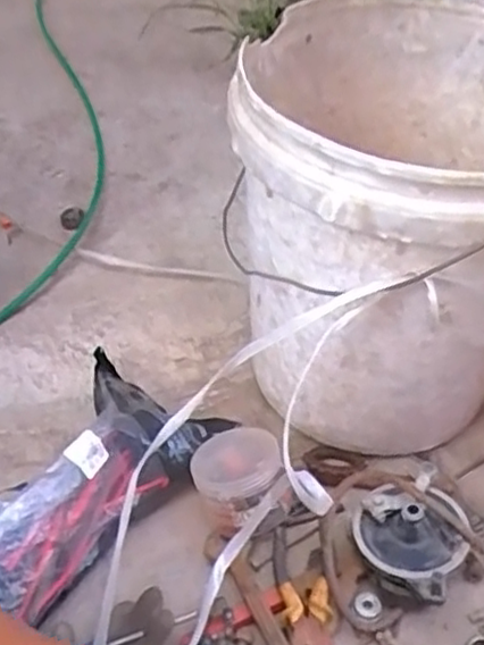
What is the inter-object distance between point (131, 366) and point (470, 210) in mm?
456

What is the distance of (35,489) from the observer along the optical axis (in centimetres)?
65.5

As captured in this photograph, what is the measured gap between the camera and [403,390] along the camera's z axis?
2.268 feet

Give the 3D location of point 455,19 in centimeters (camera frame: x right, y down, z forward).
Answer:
(21.2, -30.1, 74.0)

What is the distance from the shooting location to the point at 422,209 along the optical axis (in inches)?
20.87

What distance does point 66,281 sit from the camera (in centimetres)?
91.4

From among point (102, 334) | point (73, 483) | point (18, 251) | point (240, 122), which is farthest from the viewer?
point (18, 251)

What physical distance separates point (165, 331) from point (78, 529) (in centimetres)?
27.9

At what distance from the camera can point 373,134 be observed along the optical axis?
81.4 centimetres

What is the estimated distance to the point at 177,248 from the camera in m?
0.973

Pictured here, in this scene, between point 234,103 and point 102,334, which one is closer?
point 234,103

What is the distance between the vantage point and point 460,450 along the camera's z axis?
2.644ft

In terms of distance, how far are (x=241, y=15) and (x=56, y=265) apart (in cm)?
71.0

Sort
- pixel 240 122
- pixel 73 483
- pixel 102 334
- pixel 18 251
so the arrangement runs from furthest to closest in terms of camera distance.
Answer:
pixel 18 251
pixel 102 334
pixel 73 483
pixel 240 122

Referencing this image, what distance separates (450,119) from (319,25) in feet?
0.598

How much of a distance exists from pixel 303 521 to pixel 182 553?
122 millimetres

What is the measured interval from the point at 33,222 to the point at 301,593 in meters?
0.592

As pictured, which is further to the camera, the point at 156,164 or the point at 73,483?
the point at 156,164

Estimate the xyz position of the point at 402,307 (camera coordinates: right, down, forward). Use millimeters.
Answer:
(131, -13, 610)

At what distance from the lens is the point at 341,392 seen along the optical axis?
71.8cm

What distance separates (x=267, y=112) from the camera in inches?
22.02

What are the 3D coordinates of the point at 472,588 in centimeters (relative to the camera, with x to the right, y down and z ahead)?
(20.8, 24.1, 67.3)
